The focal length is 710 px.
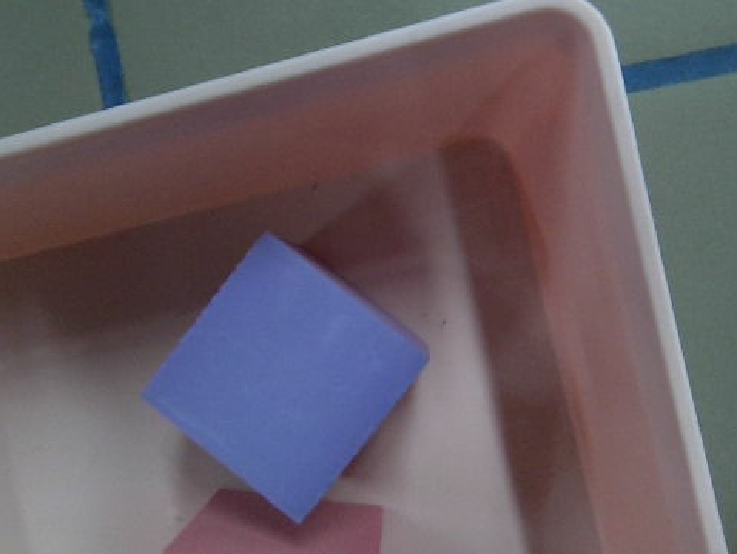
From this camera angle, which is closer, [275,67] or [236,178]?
[275,67]

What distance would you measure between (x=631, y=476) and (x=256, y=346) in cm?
11.7

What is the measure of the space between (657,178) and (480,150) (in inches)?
2.56

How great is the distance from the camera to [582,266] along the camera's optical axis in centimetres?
21.1

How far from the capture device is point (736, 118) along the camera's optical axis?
0.259m

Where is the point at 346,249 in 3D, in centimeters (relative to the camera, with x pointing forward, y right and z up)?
(26.5, -0.8, 1.0)

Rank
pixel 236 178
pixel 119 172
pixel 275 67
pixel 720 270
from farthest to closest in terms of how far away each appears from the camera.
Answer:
1. pixel 720 270
2. pixel 236 178
3. pixel 119 172
4. pixel 275 67

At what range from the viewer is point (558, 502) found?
25.9 centimetres

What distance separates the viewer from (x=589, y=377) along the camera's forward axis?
235mm

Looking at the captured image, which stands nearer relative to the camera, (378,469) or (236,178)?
(236,178)

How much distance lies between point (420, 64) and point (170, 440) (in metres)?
0.171

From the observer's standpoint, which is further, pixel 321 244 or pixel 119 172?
pixel 321 244

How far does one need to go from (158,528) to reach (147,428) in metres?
0.039

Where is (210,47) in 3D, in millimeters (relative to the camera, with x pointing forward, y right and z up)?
(271, -59, 86)

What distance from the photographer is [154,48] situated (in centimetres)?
27.3

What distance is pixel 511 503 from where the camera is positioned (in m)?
0.260

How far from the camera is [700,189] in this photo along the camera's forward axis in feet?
0.850

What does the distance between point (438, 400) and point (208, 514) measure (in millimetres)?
90

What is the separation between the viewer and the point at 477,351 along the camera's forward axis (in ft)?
0.859

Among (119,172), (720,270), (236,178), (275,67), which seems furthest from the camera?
(720,270)

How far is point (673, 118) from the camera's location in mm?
260

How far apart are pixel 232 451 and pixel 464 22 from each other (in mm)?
133

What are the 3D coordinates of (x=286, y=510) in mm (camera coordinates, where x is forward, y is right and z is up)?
(207, -24, -68)
